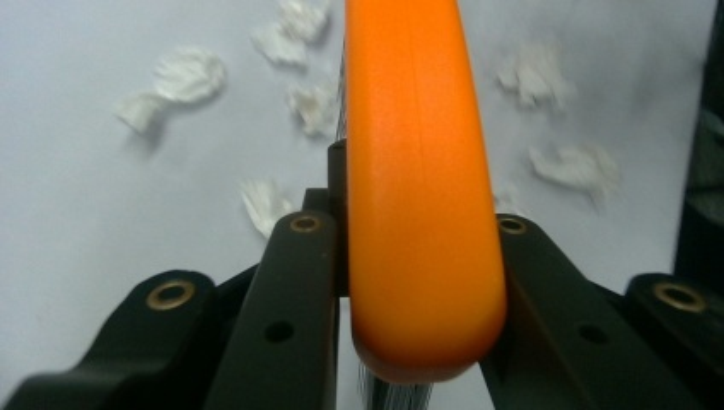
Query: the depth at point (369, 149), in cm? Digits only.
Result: 7.4
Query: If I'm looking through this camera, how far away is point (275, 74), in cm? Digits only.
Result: 23.3
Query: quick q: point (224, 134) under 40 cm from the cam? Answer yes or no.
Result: Yes
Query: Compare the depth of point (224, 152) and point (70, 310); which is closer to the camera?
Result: point (70, 310)
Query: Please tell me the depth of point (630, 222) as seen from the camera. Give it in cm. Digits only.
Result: 21.8
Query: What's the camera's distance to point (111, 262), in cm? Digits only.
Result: 18.0
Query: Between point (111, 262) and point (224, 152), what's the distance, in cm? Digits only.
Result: 7.8
